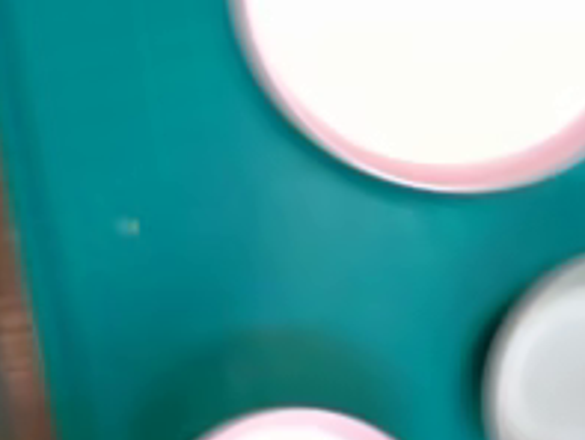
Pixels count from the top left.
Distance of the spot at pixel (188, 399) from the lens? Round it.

Somewhere near 0.42 m.

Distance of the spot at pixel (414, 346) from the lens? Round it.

Somewhere near 0.42 m.

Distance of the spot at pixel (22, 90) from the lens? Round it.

Somewhere near 0.42 m.

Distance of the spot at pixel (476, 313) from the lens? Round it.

Somewhere near 0.43 m.

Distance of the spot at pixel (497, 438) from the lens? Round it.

Somewhere near 0.39 m.

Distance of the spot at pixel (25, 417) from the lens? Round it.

Somewhere near 0.41 m.

